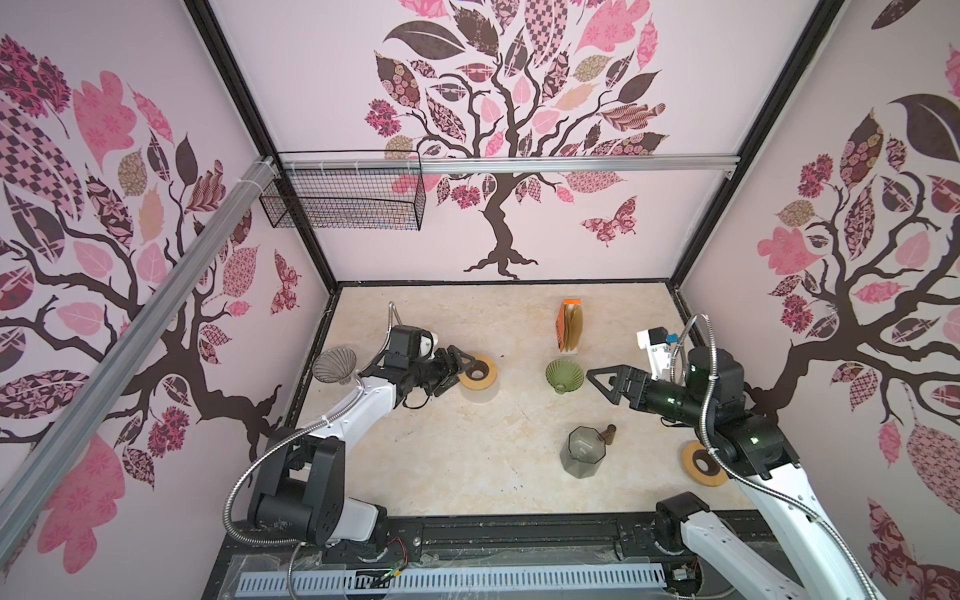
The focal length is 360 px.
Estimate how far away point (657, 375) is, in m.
0.604
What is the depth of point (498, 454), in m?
0.872
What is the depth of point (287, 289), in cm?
100.7
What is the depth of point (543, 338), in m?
1.087
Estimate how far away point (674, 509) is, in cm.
66.6
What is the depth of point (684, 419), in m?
0.562
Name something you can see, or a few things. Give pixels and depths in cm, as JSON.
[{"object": "brown paper filter stack holder", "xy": [570, 316], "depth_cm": 104.5}, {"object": "grey glass server with knob", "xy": [583, 451], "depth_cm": 92.0}, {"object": "grey ribbed glass dripper", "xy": [332, 366], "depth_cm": 96.8}]
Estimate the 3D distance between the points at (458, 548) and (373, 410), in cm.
39.2
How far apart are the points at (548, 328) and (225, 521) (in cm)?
88.1
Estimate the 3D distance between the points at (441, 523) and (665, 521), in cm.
44.8
